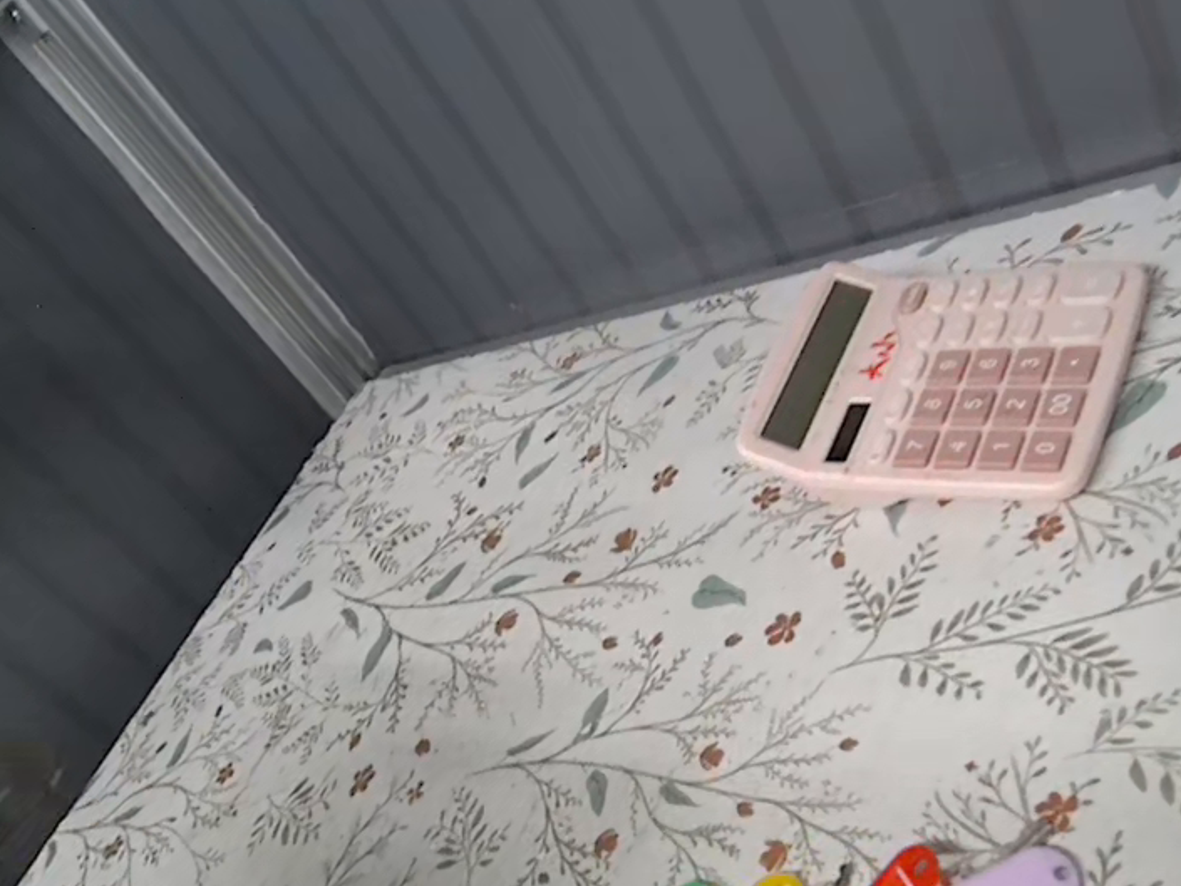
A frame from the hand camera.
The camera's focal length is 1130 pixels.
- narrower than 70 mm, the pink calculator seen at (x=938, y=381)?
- No.
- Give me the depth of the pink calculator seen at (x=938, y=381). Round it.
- 47 cm.
